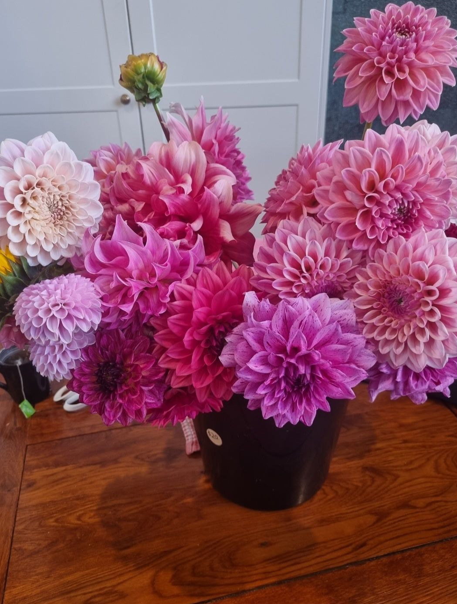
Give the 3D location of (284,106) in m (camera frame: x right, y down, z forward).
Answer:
(0.23, -0.80, 1.85)

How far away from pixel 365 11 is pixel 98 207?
2.07 meters

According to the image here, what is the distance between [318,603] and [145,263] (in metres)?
0.32

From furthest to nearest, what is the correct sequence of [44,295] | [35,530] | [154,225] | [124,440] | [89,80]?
[89,80], [124,440], [35,530], [154,225], [44,295]

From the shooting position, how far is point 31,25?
1612 millimetres

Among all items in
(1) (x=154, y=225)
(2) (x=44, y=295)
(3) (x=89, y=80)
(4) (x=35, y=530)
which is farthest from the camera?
(3) (x=89, y=80)

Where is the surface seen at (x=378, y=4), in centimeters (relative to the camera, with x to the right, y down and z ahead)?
(64, -128, 196)

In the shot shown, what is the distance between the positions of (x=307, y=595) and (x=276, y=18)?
74.4 inches

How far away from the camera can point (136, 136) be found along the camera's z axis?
180 cm

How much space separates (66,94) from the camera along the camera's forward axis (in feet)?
5.61

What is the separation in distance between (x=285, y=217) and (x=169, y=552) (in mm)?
327

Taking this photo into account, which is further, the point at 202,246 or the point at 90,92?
the point at 90,92

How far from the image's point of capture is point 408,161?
1.03ft

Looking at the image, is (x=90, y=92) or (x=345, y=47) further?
(x=90, y=92)

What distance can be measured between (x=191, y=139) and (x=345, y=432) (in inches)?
15.2

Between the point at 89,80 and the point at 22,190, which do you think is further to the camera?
the point at 89,80

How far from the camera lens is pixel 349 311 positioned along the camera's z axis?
0.30m

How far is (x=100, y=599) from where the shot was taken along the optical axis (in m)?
0.39

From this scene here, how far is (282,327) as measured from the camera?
29 centimetres

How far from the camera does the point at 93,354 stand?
34 cm

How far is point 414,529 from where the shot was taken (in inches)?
17.2

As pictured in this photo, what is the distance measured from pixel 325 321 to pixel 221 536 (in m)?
0.27

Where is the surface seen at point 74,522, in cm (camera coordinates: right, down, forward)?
(-16, 22, 46)
